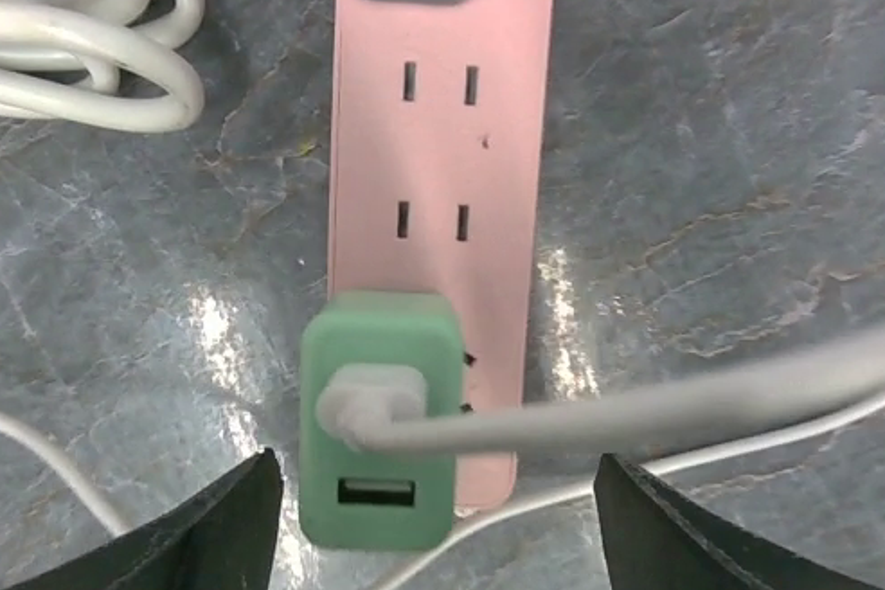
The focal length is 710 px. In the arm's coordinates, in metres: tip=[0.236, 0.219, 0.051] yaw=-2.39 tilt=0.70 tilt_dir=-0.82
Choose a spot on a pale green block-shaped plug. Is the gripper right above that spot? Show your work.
Pale green block-shaped plug: pixel (362, 499)
Spot straight below the gripper: (439, 472)
Gap right in the picture ≈ -0.013 m
Gap up in the picture ≈ 0.005 m (measured in the arm's xy plane; from this camera angle, the point appears below the landing spot)
Picture right, in the arm's axes = (cos(yaw), sin(yaw)) = (cos(-2.39), sin(-2.39)) = (-0.731, -0.683)
Picture up, in the arm's axes = (-sin(yaw), cos(yaw)) = (0.683, -0.731)
Move = gap right · picture right + gap up · picture up = -0.013 · (-0.731, -0.683) + 0.005 · (0.683, -0.731) = (0.013, 0.005) m
Target = tip + move = (0.236, 0.219) + (0.013, 0.005) = (0.249, 0.224) m
Length of the move = √(0.013² + 0.005²) = 0.014 m
Lined up (within 0.02 m)? 0.014 < 0.02, so yes
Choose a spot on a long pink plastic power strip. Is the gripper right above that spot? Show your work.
Long pink plastic power strip: pixel (441, 83)
Spot straight below the gripper: (439, 472)
Gap right in the picture ≈ 0.001 m
Gap up in the picture ≈ 0.080 m
Picture right, in the arm's axes = (cos(yaw), sin(yaw)) = (cos(-2.39), sin(-2.39)) = (-0.731, -0.683)
Picture up, in the arm's axes = (-sin(yaw), cos(yaw)) = (0.683, -0.731)
Move = gap right · picture right + gap up · picture up = 0.001 · (-0.731, -0.683) + 0.080 · (0.683, -0.731) = (0.054, -0.059) m
Target = tip + move = (0.236, 0.219) + (0.054, -0.059) = (0.290, 0.160) m
Length of the move = √(0.054² + (-0.059)²) = 0.080 m
Lined up (within 0.02 m)? 0.080 ≥ 0.02, so no
